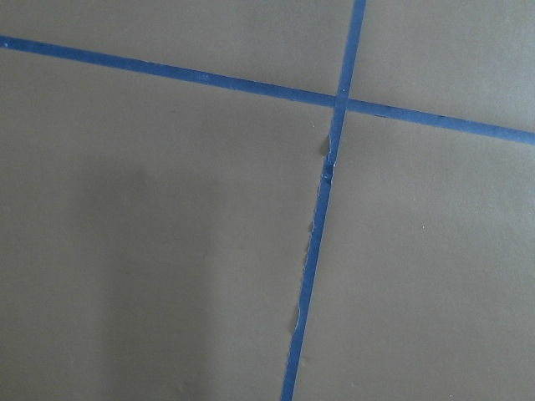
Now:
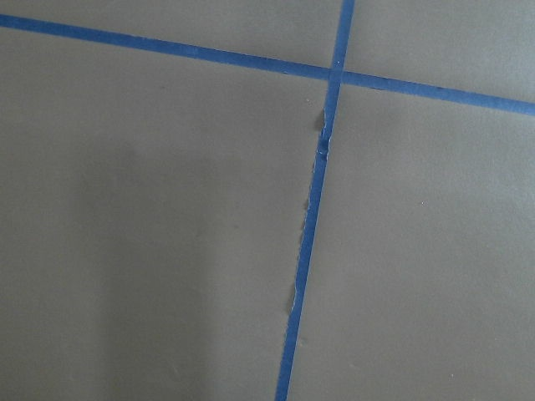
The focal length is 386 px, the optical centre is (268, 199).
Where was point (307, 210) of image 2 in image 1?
[311, 232]
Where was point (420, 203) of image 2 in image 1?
[421, 227]
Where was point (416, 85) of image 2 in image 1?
[418, 113]
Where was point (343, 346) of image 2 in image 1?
[345, 366]
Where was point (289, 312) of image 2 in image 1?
[292, 331]
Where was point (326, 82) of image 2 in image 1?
[331, 109]
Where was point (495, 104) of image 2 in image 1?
[494, 133]
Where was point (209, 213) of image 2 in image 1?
[216, 234]
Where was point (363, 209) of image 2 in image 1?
[365, 232]
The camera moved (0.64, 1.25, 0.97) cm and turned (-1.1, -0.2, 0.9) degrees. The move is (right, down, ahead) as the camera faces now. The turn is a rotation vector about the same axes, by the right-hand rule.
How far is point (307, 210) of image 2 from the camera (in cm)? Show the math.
Same point in image 1: (311, 232)
Lens distortion: small
With the camera's turn undone = (311, 232) rotated by (1.1, 0.2, -0.9) degrees = (313, 224)
Disparity in y = 224 - 210 = 14 px
Pixels from centre = 224 - 199 = 25 px
Depth = (focal length × move down - pixels from centre × move ahead) / disparity = (386 × 1.25 - 25 × 0.97) / 14 = (482.5 - 24.25) / 14 = 458.25 / 14 = 32.7 cm
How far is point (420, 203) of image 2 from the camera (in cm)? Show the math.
Same point in image 1: (421, 227)
Lens distortion: small
With the camera's turn undone = (421, 227) rotated by (1.1, 0.2, -0.9) degrees = (423, 217)
Disparity in y = 217 - 203 = 14 px
Pixels from centre = 217 - 199 = 18 px
Depth = (focal length × move down - pixels from centre × move ahead) / disparity = (386 × 1.25 - 18 × 0.97) / 14 = (482.5 - 17.46) / 14 = 465.04 / 14 = 33.2 cm
